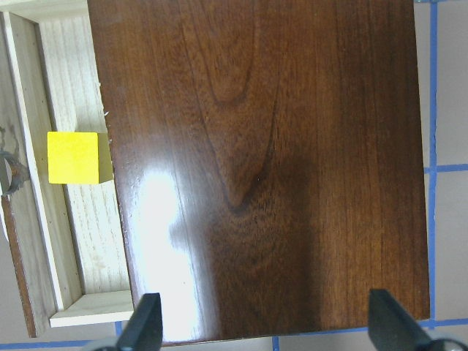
In this image, is the yellow block at column 78, row 156 less than 4 in from the tips of the fingers? No.
